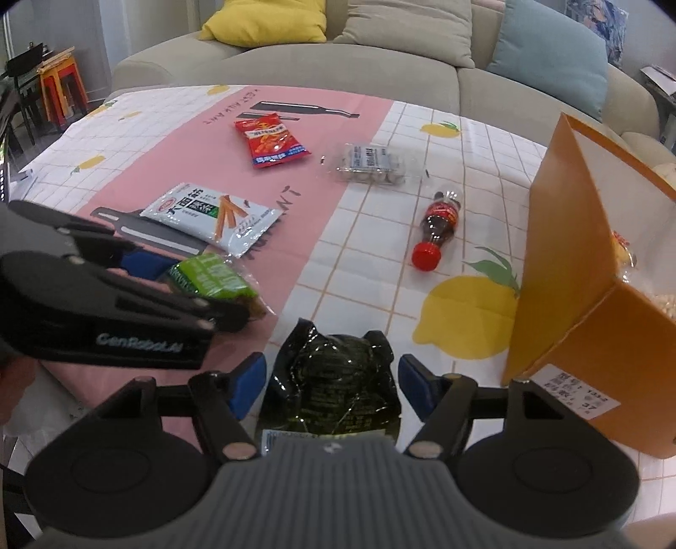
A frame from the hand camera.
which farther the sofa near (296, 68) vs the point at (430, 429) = The sofa near (296, 68).
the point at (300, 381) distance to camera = 4.9 in.
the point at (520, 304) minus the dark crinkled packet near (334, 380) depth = 3.7 in.
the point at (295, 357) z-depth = 5.2 in.
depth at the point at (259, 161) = 12.6 in.
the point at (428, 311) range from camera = 8.6 in.
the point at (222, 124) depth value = 15.8 in.
